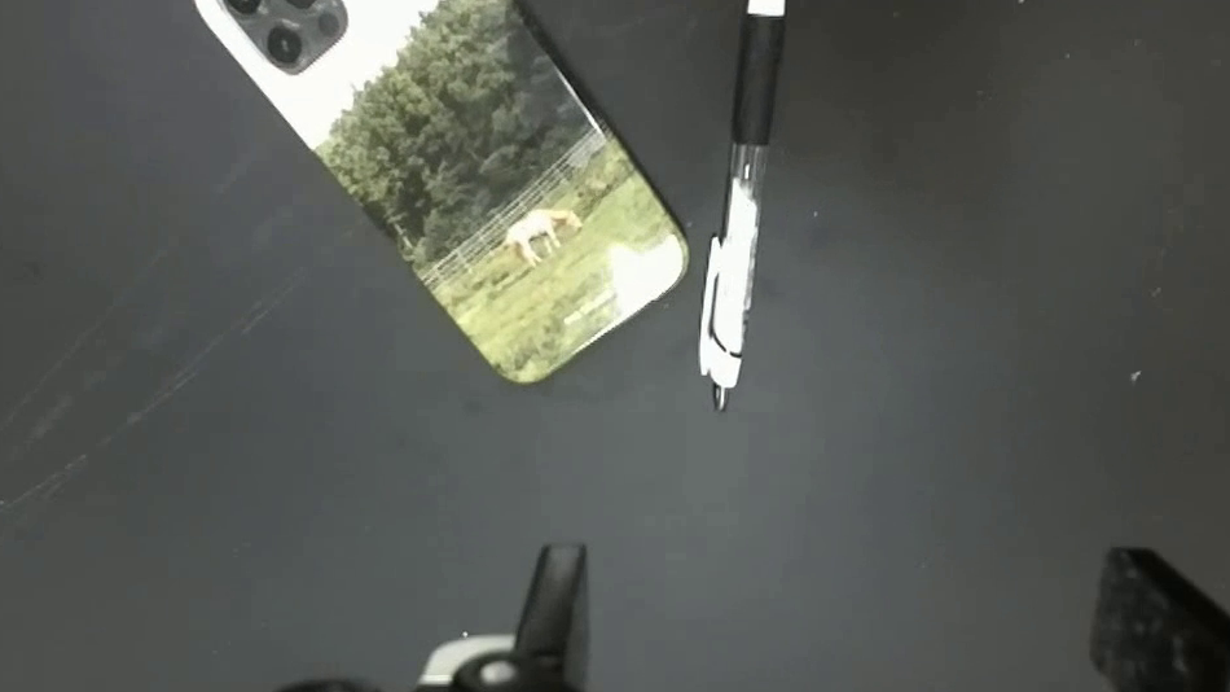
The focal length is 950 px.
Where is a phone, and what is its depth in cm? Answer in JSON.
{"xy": [483, 193], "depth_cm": 28.5}
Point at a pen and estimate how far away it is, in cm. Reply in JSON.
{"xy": [739, 236], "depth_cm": 29.6}
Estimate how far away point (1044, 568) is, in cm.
35.9
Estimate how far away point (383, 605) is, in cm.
35.8
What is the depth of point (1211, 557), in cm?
35.9
